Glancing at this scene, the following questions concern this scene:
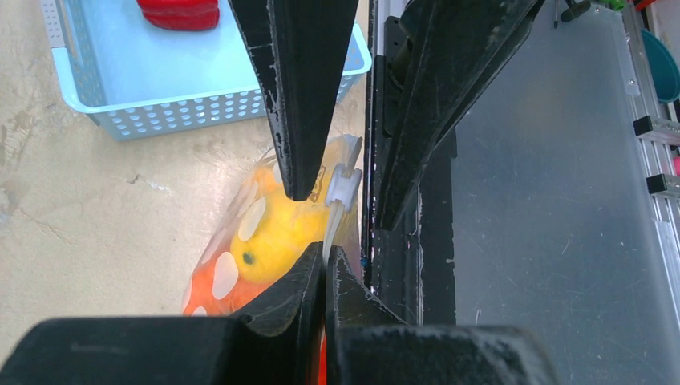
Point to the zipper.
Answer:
[330,229]

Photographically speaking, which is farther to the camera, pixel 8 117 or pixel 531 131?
pixel 531 131

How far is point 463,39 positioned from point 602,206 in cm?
62.7

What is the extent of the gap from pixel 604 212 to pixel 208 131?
60.0cm

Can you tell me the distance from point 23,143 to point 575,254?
0.692 m

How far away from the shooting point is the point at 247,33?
8.1 centimetres

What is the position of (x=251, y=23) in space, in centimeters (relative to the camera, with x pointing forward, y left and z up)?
(7.9, 2.1, 3.9)

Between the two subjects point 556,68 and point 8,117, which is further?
point 556,68

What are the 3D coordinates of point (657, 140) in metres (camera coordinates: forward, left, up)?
(0.635, -0.580, 0.099)

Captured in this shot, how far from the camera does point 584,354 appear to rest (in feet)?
1.514

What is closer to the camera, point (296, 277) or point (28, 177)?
point (296, 277)

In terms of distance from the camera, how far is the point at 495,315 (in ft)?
1.435

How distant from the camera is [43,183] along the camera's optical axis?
0.335 metres

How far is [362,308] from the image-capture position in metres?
0.081

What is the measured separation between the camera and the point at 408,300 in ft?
1.340

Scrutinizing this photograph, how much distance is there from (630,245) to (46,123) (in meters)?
0.801

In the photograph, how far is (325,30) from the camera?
0.087 metres

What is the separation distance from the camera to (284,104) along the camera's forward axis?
0.293 feet
